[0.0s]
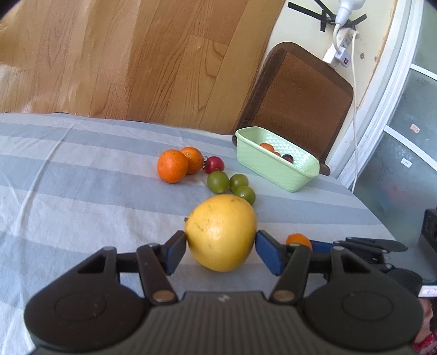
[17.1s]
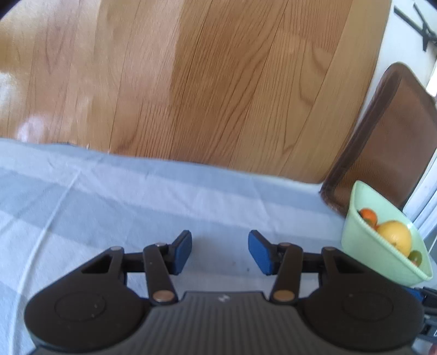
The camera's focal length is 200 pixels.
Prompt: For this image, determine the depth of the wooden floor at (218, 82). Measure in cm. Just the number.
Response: 23.1

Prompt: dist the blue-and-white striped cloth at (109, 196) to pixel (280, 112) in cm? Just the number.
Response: 23.8

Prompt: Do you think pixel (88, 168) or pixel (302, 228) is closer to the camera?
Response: pixel (88, 168)

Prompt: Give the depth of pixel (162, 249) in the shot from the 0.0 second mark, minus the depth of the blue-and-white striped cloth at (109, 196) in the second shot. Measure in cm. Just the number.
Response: -6.8

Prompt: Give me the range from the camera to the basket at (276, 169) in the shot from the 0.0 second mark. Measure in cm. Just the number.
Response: 34.4

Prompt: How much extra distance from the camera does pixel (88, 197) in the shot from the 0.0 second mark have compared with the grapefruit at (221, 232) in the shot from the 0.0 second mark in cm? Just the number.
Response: 4.7

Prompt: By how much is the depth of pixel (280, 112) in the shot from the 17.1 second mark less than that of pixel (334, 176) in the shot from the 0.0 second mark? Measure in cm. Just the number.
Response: 42.9

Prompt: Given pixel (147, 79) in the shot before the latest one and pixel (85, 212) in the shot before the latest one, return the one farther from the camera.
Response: pixel (147, 79) in the shot before the latest one

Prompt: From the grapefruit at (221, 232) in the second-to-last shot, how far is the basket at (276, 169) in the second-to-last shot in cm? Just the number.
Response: 24.3

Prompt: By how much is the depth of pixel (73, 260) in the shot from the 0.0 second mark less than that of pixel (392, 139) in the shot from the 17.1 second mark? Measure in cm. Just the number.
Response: 16.5

